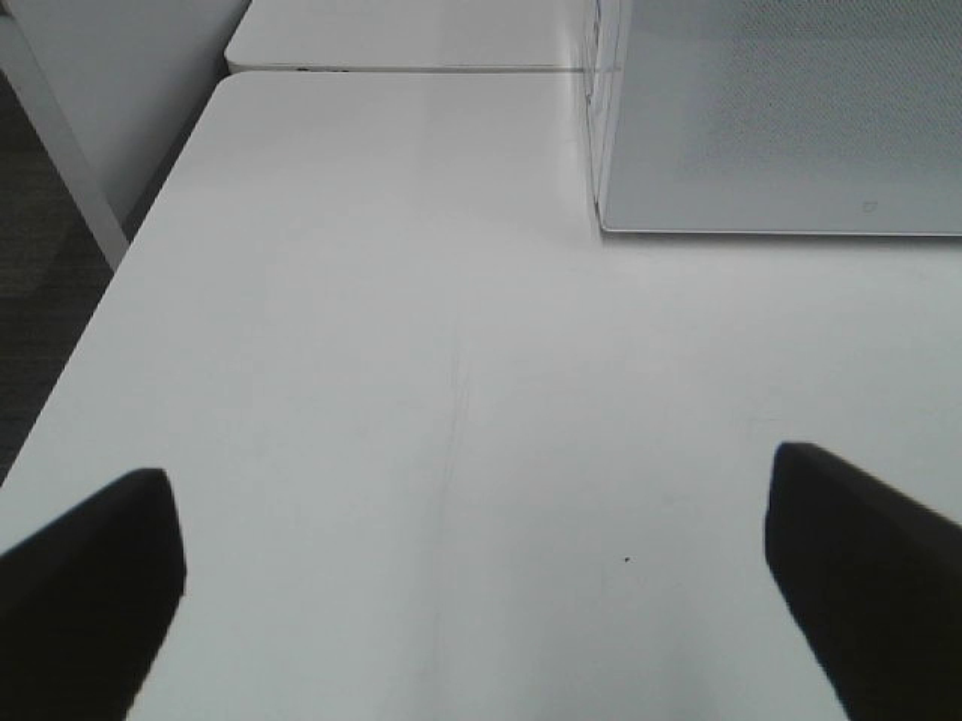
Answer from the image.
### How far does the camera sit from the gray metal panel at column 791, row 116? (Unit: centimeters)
46.5 cm

